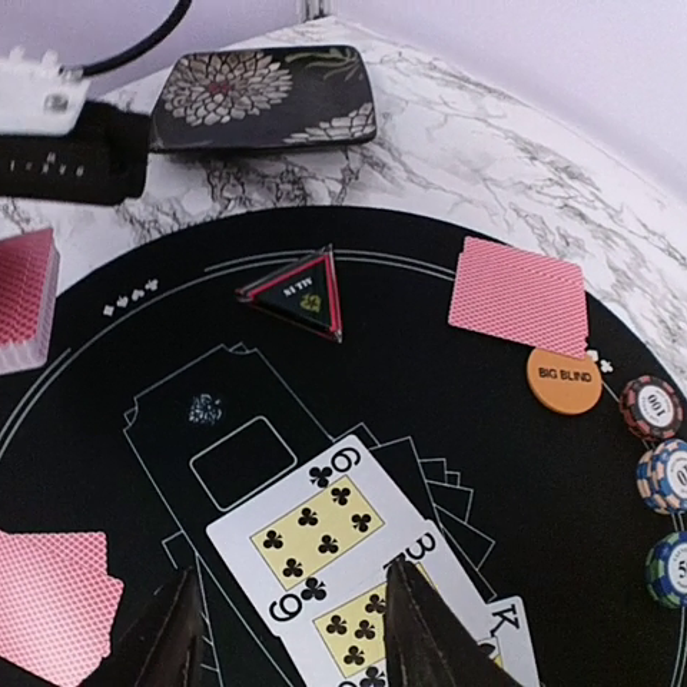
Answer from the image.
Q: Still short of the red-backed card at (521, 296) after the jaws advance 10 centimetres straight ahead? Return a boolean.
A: True
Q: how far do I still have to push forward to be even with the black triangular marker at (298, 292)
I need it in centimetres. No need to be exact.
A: Projected onto the approach axis, the distance from the fingertips to the black triangular marker at (298, 292) comes to 21 centimetres.
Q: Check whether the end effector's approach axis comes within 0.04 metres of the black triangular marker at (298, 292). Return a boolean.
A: True
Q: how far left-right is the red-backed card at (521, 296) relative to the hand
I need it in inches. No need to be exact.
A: The left-right offset of the red-backed card at (521, 296) with respect to the end effector is 6 inches right.
